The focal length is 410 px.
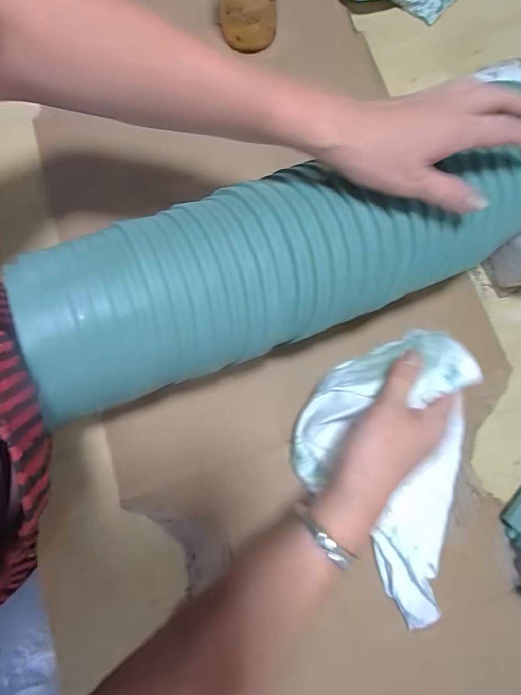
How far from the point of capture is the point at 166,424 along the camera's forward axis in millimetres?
451

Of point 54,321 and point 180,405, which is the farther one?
point 180,405

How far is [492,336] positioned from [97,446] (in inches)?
17.44

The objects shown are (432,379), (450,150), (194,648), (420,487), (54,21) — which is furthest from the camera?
(420,487)

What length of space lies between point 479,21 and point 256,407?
1.879 ft

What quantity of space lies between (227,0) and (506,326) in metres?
0.479

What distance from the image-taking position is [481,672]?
44.9 centimetres

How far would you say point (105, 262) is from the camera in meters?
0.304

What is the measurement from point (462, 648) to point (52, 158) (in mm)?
673

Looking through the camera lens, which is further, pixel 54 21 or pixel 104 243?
pixel 104 243

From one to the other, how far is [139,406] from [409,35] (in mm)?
572

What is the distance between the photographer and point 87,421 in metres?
0.451

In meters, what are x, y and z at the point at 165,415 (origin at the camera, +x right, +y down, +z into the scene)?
(-0.099, 0.064, 0.451)

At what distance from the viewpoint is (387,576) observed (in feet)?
1.439

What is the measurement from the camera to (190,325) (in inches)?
12.11

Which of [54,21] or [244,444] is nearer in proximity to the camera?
[54,21]

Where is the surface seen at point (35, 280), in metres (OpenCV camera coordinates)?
(-0.173, -0.055, 0.309)

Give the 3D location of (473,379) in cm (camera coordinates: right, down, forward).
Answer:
(17.0, 2.0, 33.6)

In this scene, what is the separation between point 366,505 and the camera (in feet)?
0.987

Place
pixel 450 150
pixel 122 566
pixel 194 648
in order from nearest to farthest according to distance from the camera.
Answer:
pixel 450 150, pixel 194 648, pixel 122 566

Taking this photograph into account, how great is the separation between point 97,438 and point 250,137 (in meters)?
0.346

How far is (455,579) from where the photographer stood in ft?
1.552

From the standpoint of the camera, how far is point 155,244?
0.301 m
